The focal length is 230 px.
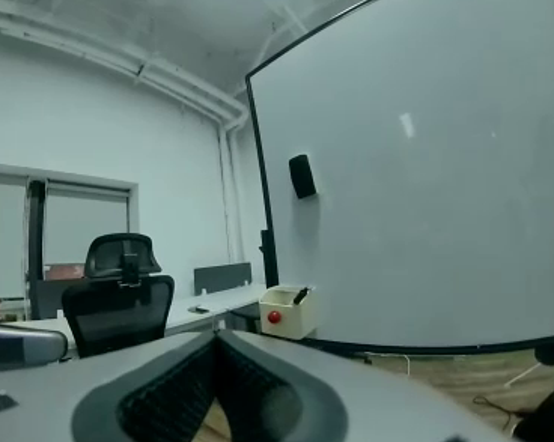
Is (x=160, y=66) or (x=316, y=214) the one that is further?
(x=160, y=66)

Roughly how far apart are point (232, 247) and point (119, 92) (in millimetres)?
2049

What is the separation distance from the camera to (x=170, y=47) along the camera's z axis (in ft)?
6.652

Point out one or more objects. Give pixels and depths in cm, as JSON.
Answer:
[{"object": "dark marker-like stick", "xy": [303, 290], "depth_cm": 51.7}]

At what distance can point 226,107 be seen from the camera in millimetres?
2555

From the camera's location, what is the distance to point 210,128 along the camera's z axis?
265.7 centimetres

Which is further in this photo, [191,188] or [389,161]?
[191,188]

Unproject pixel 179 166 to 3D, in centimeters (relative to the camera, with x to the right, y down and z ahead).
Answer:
(-98.4, -58.1, 216.1)

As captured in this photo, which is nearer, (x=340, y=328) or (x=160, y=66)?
(x=340, y=328)

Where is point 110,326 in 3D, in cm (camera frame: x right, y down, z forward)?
(-68.6, 46.9, 74.5)

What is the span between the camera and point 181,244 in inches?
80.61

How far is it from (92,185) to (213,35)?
220.5cm

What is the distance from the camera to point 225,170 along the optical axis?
8.962 ft

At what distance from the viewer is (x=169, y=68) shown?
5.530 ft

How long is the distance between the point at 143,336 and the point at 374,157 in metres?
1.159

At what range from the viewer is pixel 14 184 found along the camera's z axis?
3.059 feet

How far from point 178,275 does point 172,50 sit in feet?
8.306

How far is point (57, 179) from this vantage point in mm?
1209
